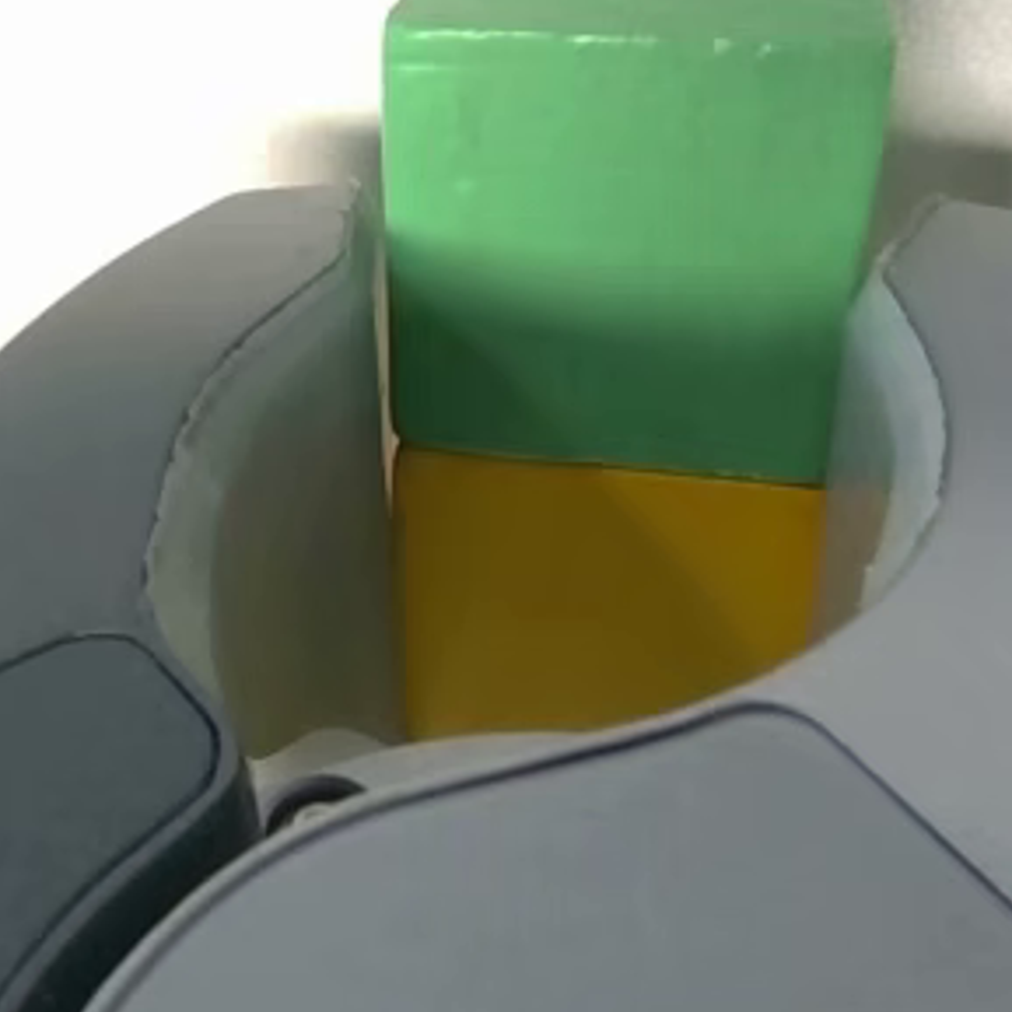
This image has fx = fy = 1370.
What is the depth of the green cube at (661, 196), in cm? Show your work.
Physical span ≈ 3.7 cm
Endpoints: (387, 185), (870, 205)
Span in pixels = √((870 − 387)² + (205 − 185)²) = 483 px
Depth = focal length × physical span ÷ span in pixels = 1370 × 3.7 ÷ 483 = 10.5 cm
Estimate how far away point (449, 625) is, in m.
0.128
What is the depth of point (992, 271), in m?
0.095
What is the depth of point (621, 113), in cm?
10.2
